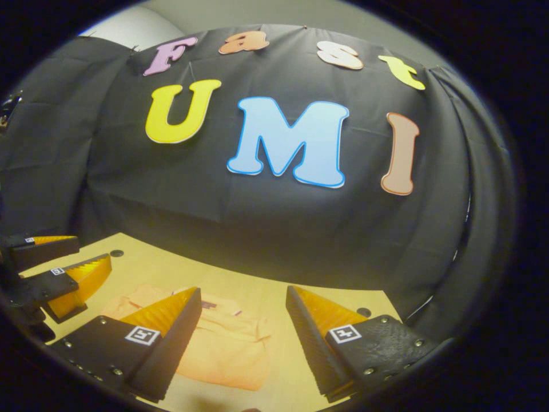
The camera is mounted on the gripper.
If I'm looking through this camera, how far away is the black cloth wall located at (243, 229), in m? About 0.531 meters.
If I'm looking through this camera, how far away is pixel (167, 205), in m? About 0.531 meters.
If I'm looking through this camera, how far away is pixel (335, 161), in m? About 0.494 meters.
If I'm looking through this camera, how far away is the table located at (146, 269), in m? About 0.412 meters.
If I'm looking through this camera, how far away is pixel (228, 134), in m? About 0.510 meters.
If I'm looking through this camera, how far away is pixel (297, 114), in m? About 0.488 meters.
